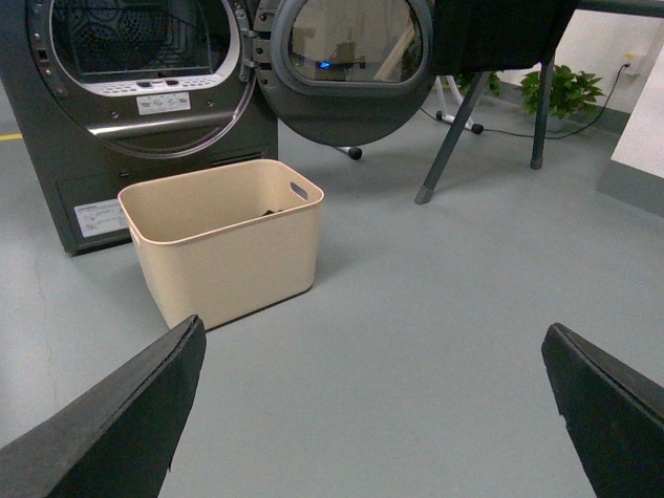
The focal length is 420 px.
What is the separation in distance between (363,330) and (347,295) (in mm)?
124

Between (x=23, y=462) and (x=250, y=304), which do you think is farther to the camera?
(x=250, y=304)

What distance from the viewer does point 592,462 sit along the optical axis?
84 mm

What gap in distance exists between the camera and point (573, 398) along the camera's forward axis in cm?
8.9

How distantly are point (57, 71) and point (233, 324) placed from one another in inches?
25.01

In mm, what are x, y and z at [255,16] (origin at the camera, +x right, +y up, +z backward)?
(-177, 538, -970)

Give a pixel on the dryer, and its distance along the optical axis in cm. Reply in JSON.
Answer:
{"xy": [60, 135], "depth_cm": 89.6}

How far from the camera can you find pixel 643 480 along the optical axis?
0.072 meters

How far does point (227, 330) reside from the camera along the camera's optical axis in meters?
0.873

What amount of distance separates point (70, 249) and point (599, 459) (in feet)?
3.758

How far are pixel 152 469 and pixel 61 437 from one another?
0.075 feet

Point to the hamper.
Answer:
(222, 244)

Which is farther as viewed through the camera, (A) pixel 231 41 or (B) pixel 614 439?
(A) pixel 231 41

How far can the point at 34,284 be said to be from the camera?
3.183ft

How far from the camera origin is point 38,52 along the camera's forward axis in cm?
83.3

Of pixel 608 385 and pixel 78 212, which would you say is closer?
pixel 608 385

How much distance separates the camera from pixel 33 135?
87.5 cm

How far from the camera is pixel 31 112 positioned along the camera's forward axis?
0.860m

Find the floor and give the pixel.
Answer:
(416, 293)

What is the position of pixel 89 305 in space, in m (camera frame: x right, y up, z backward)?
(-0.542, -0.127, -0.926)
